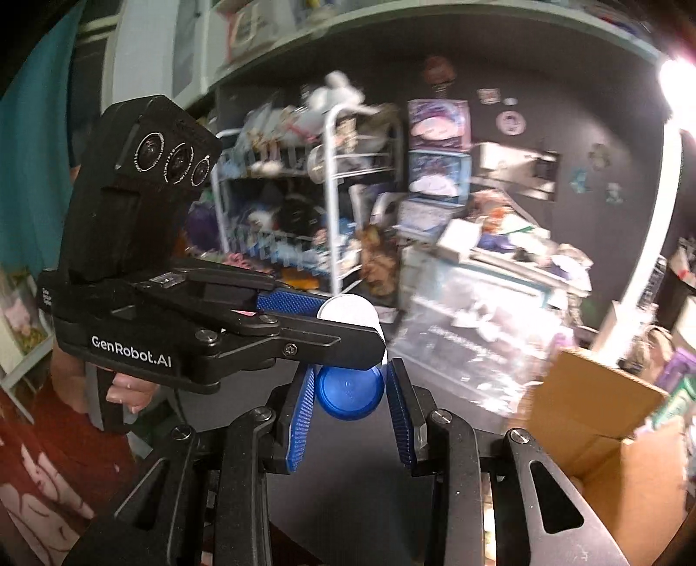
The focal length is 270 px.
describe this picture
Two black grippers hold a small white and blue object over a dark desk in a cluttered room.
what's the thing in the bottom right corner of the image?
It's an open cardboard box.
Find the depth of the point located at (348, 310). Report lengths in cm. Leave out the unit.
13.1
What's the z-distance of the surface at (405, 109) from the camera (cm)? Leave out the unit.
47.0
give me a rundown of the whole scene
A hand-held black gripper reaches in from the left, and another gripper's jaws come up from the bottom, meeting at a small white and blue object. Behind them is a dark desk area with a white wire rack full of stuff, stacked boxes and a clear plastic bag. There's a bright lamp on the right and a teal curtain on the left.
